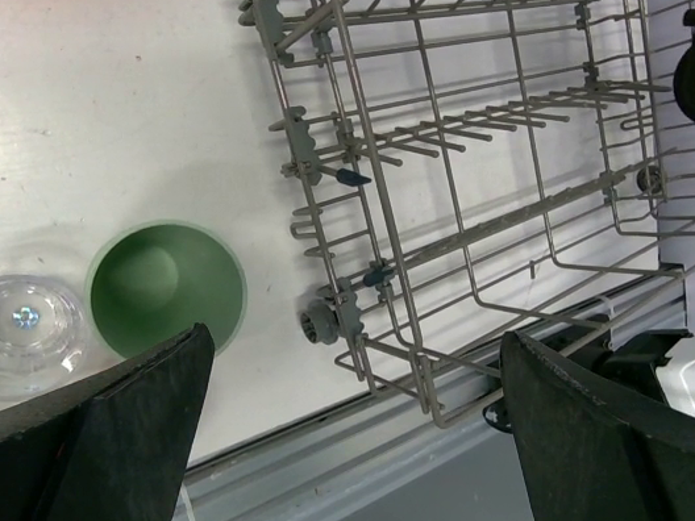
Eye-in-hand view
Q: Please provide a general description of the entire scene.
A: The photo shows a pale, flat surface viewed from above, with a round green vessel and a clear, transparent object on the left. A grey wire frame with rows of prongs and small wheels extends across the upper right. Two dark gripper fingers are visible along the bottom of the view.
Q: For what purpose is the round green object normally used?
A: Holding food or drink
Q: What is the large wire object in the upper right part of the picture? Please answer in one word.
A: Rack
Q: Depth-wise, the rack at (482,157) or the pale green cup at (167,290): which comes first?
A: The pale green cup
